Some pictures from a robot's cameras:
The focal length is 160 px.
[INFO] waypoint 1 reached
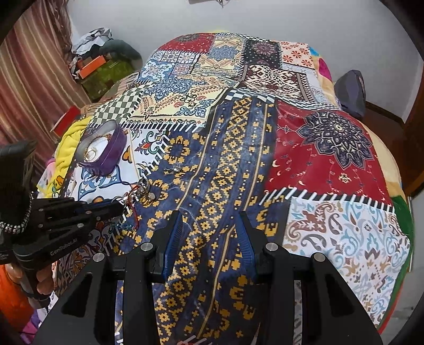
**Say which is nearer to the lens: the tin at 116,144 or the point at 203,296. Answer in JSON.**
{"answer": "point at 203,296"}

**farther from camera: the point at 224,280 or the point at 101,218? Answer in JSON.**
{"answer": "point at 101,218"}

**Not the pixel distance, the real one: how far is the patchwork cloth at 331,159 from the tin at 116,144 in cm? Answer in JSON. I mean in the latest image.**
{"answer_cm": 29.1}

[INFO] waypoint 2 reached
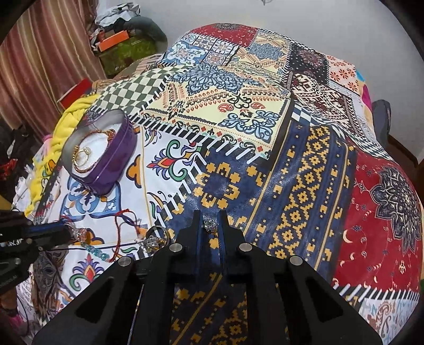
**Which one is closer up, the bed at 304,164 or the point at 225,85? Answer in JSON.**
{"answer": "bed at 304,164"}

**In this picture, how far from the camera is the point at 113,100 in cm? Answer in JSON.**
{"answer_cm": 22.3}

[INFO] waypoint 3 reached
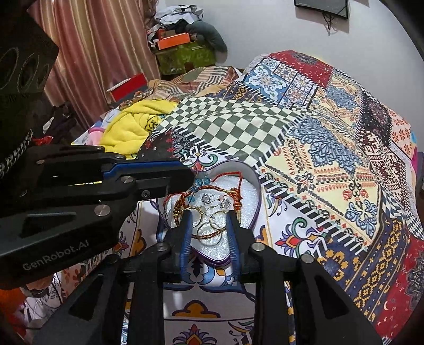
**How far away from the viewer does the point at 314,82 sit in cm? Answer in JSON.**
{"answer_cm": 39.5}

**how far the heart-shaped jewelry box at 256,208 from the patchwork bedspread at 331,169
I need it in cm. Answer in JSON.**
{"answer_cm": 11.3}

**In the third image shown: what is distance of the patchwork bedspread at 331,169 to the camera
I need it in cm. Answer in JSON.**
{"answer_cm": 15.4}

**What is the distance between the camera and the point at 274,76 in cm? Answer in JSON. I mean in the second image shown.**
{"answer_cm": 36.8}

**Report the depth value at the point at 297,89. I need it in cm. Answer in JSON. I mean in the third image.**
{"answer_cm": 40.5}

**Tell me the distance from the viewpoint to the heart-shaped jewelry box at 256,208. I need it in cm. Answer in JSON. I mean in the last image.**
{"answer_cm": 13.8}

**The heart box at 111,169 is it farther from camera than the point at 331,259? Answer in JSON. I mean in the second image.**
{"answer": true}

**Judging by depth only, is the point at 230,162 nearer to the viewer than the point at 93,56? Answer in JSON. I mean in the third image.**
{"answer": true}

